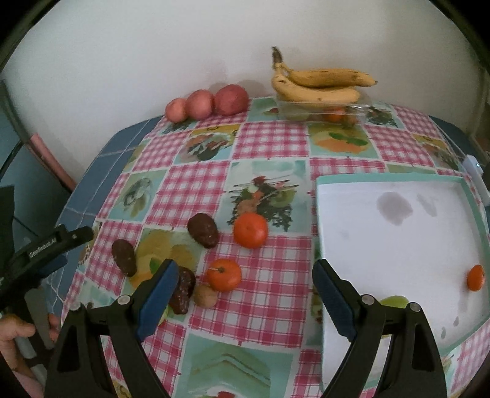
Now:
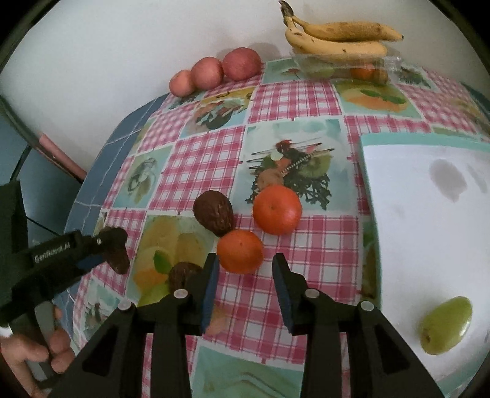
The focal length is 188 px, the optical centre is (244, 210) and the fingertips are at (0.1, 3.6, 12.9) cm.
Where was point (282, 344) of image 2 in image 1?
[253, 329]
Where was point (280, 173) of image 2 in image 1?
[254, 203]
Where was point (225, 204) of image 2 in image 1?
[212, 224]
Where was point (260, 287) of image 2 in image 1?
[236, 286]
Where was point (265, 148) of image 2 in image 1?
[245, 182]
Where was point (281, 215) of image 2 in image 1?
[253, 235]
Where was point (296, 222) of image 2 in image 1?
[264, 240]
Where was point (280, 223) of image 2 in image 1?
[252, 241]
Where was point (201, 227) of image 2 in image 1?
[192, 240]
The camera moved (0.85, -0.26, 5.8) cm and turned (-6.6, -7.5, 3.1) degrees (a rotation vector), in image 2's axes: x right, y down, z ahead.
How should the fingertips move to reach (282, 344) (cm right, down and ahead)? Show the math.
In image 1: (253, 329)
Lens distortion: too large to triangulate
Depth by eye ≈ 11.6 cm
Right of the camera ≈ 3.0 cm
Down from the camera ≈ 10.3 cm
From the fingertips = (right, down, depth) - fingertips = (3.0, 10.3, 11.6) - (0.1, 3.6, 12.9) = (2.9, 6.7, -1.3) cm
Is that point where the fingertips would close? no
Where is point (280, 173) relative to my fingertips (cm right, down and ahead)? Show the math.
In image 1: (254, 203)
Lens distortion: small
Without the rotation = (254, 203) rotated by (6.6, 7.5, -3.1) degrees = (278, 180)
Parallax in y = 180 - 173 = 7 px, too small to triangulate
Depth by eye ≈ 16.9 cm
Right of the camera = (x - centre x) × depth / focal length = (280 - 244) × 16.9 / 188 = 3.2 cm
Down from the camera = (y - centre y) × depth / focal length = (173 - 210) × 16.9 / 188 = -3.3 cm
From the fingertips = (right, down, depth) - fingertips = (3.2, -3.3, 16.9) - (0.1, 3.6, 12.9) = (3.1, -6.9, 4.0) cm
Is that point where the fingertips would close? no
